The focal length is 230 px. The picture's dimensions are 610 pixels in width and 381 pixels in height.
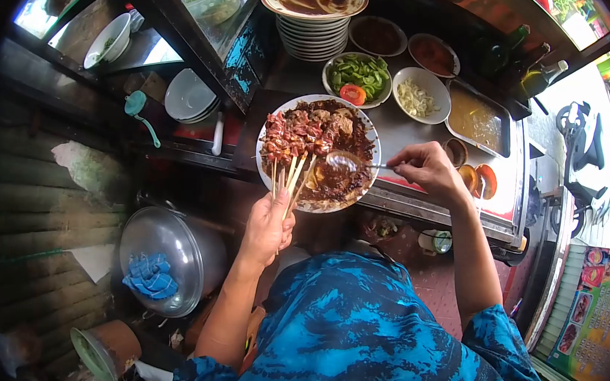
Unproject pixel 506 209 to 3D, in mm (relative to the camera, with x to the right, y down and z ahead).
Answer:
(580, 43, 457)

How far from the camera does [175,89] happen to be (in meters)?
0.475

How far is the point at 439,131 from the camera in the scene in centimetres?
49.0

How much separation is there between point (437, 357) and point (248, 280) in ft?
0.888

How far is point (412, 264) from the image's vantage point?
1.248m

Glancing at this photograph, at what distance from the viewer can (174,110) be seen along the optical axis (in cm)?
45.6

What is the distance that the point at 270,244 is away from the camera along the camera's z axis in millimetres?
313

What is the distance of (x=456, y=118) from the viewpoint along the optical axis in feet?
1.540

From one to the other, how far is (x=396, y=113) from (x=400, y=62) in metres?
0.139

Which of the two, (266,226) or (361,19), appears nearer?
(266,226)

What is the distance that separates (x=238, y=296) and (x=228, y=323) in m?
0.050

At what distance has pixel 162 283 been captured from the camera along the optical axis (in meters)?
0.481

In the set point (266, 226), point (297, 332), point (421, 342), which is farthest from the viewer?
point (266, 226)

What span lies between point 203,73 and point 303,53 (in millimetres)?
258

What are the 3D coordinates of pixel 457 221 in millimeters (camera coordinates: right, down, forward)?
(239, 45, 294)

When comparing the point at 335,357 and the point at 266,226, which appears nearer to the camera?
the point at 335,357

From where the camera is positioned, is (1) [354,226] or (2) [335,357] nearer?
(2) [335,357]

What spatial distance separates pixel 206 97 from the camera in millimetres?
512

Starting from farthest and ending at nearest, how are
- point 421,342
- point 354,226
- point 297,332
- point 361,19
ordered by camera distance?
point 354,226
point 361,19
point 297,332
point 421,342

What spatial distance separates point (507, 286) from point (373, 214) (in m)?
1.452

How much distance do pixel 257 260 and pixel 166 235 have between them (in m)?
0.429

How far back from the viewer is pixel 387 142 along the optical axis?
0.536m

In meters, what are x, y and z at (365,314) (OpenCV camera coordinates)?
(0.076, 0.156, 0.248)
